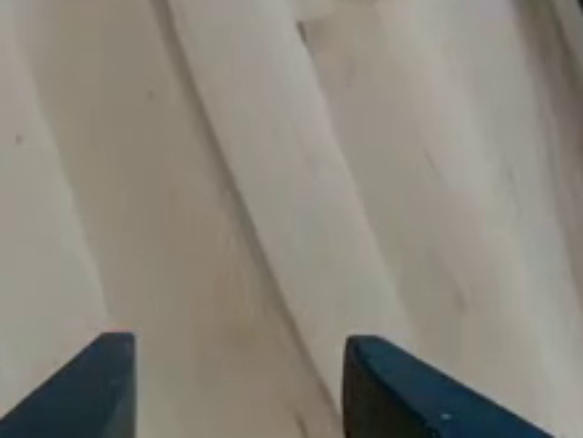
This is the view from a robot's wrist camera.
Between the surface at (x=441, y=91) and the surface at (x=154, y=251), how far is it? Around 11.0 centimetres.
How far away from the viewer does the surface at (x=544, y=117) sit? Around 29.9 centimetres.
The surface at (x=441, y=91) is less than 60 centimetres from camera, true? Yes.
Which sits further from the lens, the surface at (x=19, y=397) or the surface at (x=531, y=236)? The surface at (x=531, y=236).
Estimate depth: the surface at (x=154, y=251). Around 26.6 centimetres.
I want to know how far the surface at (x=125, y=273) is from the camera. Around 26.3 centimetres.
